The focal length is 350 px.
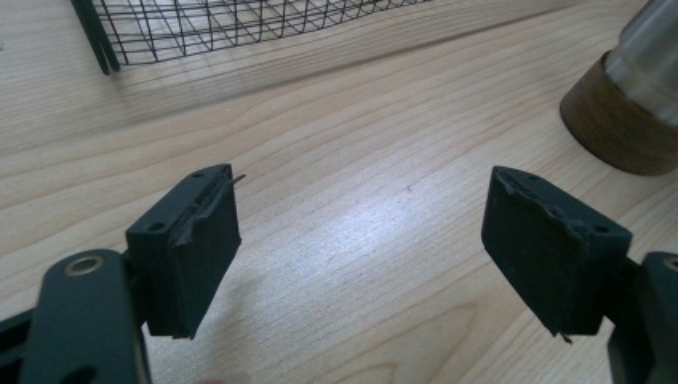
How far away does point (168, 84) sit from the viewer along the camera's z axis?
173 millimetres

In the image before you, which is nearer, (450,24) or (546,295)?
(546,295)

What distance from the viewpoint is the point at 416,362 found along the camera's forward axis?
0.120 meters

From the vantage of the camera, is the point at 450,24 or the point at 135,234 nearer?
the point at 135,234

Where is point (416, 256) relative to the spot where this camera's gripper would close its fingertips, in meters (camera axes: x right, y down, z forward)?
(0.022, 0.024, 0.030)

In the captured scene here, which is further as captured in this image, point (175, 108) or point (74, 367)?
point (175, 108)

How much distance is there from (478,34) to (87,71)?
0.239 metres

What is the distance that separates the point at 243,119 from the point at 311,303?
94mm

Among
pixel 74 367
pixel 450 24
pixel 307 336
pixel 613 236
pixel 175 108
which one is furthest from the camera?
pixel 450 24

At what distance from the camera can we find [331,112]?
0.587 feet

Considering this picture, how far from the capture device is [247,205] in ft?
0.471

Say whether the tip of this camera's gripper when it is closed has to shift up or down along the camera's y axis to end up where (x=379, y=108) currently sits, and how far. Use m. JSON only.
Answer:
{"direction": "up", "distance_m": 0.047}

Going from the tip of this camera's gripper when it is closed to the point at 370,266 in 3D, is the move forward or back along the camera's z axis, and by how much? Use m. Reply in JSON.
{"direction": "forward", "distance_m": 0.025}

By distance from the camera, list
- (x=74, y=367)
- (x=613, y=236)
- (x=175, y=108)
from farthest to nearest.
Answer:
(x=175, y=108)
(x=613, y=236)
(x=74, y=367)

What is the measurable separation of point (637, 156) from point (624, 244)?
14.9 cm

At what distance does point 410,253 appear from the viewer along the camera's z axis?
14.2 cm

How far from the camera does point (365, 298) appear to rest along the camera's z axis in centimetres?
12.9

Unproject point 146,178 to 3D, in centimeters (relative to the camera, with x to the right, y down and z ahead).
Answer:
(-8.0, -0.6, 14.3)

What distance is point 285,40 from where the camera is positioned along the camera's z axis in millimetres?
205

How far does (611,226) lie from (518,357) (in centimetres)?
7.8

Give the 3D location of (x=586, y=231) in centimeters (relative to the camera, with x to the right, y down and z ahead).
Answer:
(5.0, 0.8, 7.0)

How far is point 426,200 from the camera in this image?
0.158m

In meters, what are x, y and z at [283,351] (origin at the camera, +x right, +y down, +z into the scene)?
(-0.019, 0.053, 0.116)

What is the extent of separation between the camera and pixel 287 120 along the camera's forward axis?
17.1 centimetres

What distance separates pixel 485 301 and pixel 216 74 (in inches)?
6.57

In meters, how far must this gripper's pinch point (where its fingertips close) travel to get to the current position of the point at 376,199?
0.043

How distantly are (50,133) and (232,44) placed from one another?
0.099 metres
